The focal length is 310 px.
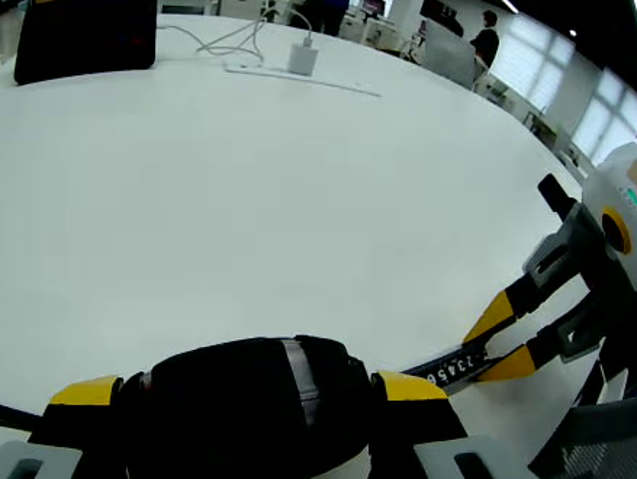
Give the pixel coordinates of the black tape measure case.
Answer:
(251, 418)

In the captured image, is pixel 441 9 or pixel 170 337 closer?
pixel 170 337

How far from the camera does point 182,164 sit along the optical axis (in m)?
0.232

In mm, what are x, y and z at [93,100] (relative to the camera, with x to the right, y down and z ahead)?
(-252, -161, 258)

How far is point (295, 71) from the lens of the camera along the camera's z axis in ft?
1.564

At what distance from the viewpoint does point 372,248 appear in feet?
0.794

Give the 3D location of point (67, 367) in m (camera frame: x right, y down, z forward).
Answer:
(-0.120, 0.067, 0.105)

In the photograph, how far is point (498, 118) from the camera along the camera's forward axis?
1.072 meters

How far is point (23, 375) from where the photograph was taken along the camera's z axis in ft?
0.293

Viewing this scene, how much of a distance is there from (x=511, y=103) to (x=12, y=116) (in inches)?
238.92

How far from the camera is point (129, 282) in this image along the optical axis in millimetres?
152

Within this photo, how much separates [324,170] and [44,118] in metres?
0.310

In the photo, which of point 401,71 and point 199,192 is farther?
point 401,71

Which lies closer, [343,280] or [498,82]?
[343,280]

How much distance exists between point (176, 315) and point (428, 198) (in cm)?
28.6

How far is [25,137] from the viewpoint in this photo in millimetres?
185

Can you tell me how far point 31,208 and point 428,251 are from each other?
327 mm

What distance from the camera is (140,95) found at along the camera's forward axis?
0.291 meters
